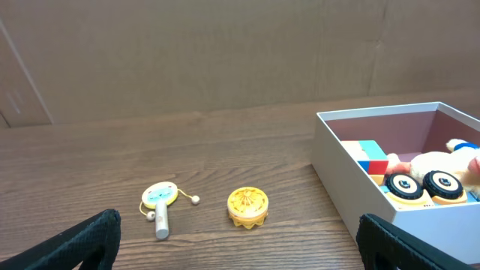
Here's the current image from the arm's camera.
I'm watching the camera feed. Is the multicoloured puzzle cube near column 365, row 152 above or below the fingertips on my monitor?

The multicoloured puzzle cube near column 365, row 152 appears above the fingertips in the shot.

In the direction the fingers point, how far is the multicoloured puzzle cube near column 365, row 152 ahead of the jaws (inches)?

8.5 inches from the fingertips.

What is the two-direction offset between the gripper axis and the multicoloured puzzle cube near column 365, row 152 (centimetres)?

The gripper should go 17.1 centimetres to the right and 9.4 centimetres down.

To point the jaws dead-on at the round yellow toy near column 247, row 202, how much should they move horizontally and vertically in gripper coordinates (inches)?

The in-plane displacement from the gripper axis to the round yellow toy near column 247, row 202 amounts to 0.4 inches to the right and 5.4 inches down.

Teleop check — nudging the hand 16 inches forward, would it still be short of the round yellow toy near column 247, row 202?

no

